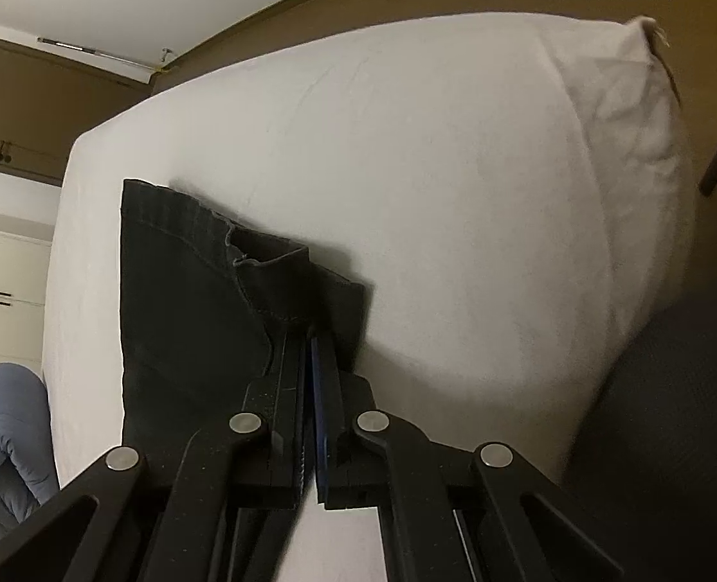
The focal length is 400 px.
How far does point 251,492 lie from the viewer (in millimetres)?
67

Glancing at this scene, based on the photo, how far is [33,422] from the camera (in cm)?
85.3

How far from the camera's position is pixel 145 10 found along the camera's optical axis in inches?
56.87

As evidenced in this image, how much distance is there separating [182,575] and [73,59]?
3374 mm

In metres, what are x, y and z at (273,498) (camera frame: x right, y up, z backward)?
(-0.015, -0.041, -0.068)

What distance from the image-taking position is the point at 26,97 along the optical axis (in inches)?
72.83

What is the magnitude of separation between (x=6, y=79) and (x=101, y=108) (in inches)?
34.15

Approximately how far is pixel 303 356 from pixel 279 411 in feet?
0.096

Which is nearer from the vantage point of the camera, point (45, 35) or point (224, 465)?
point (224, 465)

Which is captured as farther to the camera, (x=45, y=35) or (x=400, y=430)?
(x=45, y=35)

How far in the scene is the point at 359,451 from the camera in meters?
0.079

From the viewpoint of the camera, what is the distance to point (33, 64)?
70.60 inches

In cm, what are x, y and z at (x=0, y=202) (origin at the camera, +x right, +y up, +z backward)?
(-260.9, 58.2, -194.9)

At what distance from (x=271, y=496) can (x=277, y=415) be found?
0.022 metres

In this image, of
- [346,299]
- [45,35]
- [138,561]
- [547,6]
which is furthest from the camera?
[45,35]

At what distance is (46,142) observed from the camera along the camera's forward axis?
82.02 inches

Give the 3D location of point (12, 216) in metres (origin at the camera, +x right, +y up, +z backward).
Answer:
(-2.535, 0.485, -2.043)

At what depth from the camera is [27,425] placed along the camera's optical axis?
807 millimetres

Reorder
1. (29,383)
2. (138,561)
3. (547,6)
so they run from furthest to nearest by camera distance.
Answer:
1. (29,383)
2. (547,6)
3. (138,561)

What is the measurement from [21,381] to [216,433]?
1.515 meters

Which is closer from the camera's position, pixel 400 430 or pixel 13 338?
pixel 400 430

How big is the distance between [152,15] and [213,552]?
2338mm

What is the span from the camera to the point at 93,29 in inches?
64.66
